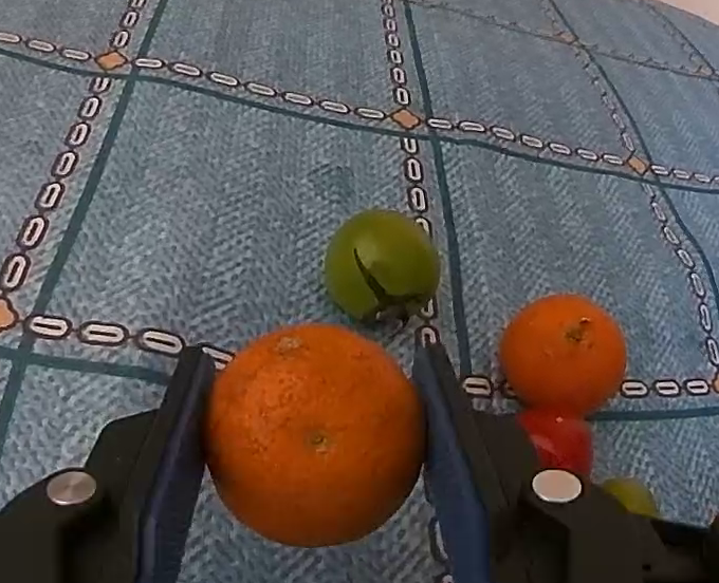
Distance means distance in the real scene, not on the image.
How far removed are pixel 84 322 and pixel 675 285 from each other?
226 millimetres

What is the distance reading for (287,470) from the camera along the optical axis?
100mm

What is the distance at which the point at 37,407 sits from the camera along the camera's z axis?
149 millimetres

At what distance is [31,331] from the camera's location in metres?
0.16

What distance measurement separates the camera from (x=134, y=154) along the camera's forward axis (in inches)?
8.36

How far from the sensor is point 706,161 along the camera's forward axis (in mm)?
330

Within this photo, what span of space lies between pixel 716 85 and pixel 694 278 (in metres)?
0.23

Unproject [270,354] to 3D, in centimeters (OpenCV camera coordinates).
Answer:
(-1.5, 1.1, 10.9)

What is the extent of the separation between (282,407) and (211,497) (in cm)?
6.5

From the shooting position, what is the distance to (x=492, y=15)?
37.8cm

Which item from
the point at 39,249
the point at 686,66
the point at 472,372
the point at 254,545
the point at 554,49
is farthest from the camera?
the point at 686,66

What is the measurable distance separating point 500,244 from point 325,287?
0.08 m

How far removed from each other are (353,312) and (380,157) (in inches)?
3.33

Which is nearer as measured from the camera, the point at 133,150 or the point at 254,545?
the point at 254,545

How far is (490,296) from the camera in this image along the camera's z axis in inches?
8.81

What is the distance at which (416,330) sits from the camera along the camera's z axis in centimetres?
20.6

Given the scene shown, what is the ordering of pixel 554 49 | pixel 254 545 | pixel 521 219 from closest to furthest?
pixel 254 545, pixel 521 219, pixel 554 49

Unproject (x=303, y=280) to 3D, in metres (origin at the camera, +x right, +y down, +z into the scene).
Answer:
(-0.017, -0.003, 0.205)

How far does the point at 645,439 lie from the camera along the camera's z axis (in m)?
0.20

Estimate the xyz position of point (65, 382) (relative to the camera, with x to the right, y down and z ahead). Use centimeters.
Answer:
(-7.5, 2.5, 15.5)

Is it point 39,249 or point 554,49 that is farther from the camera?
point 554,49

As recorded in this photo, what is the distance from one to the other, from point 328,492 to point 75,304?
0.10m
